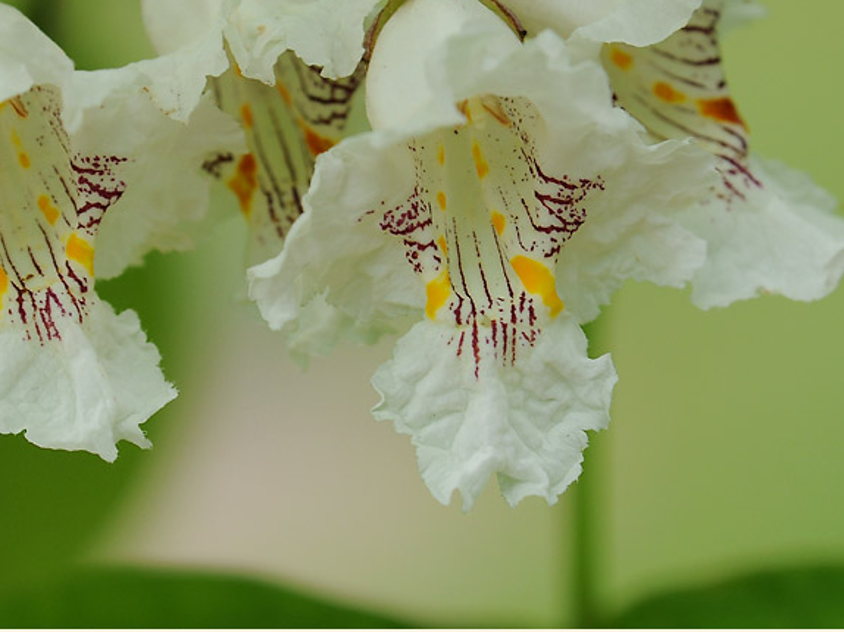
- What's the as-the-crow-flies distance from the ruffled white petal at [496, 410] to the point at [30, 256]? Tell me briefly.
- 4.1 centimeters
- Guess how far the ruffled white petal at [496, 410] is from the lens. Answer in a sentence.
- The camera is 15.4 centimeters from the ruffled white petal at [496, 410].
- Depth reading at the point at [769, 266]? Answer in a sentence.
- Its depth is about 17.6 centimeters.
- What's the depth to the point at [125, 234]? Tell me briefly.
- Depth: 17.1 centimeters.
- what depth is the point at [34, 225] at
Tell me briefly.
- Depth: 16.4 centimeters.
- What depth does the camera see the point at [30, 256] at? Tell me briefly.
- Somewhere near 16.3 centimeters.
